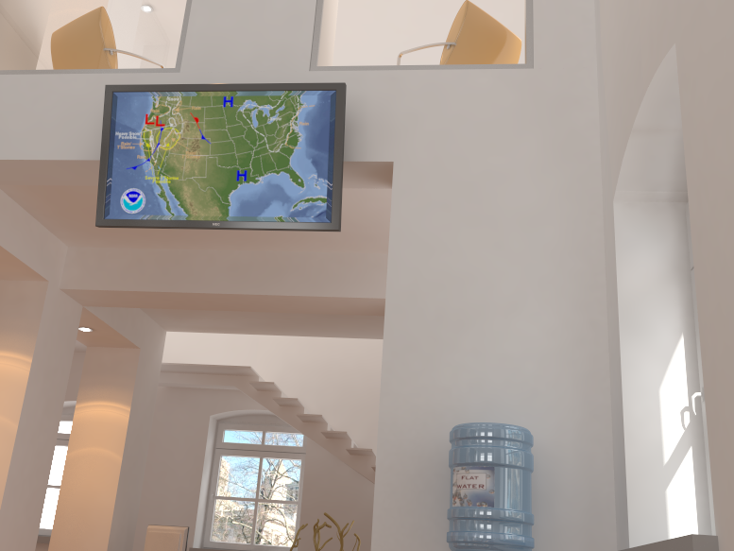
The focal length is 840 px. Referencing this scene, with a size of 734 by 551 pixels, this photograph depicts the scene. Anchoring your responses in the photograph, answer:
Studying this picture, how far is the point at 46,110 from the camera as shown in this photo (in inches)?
199

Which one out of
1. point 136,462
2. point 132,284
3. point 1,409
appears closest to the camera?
point 1,409

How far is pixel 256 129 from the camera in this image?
4.60 meters

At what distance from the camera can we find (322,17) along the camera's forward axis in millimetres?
5085

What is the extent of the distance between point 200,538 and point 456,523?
25.4 ft

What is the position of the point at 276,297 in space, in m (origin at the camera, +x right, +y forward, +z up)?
(-0.78, 7.15, -0.19)

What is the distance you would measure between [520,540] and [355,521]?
698 cm

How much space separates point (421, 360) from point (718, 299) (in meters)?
2.06

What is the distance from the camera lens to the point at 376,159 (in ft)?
15.4

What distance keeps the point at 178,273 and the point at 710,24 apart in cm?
553

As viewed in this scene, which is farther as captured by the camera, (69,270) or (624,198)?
(69,270)

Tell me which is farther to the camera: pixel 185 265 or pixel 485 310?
pixel 185 265

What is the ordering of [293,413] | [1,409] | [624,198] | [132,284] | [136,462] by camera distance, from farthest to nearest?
[293,413] → [136,462] → [132,284] → [1,409] → [624,198]

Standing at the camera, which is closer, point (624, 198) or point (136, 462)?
point (624, 198)

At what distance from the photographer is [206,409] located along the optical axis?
35.8 ft

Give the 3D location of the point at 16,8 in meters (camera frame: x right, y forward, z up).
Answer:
(-2.29, 5.37, 1.75)

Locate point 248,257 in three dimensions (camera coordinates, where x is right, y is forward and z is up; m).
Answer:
(-1.03, 7.25, 0.16)

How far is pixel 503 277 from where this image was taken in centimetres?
437

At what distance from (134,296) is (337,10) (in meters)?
3.49

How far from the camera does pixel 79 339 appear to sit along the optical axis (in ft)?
29.7

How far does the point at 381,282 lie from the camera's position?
7.04 m

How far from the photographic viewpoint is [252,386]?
9.97m

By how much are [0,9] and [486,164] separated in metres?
3.36
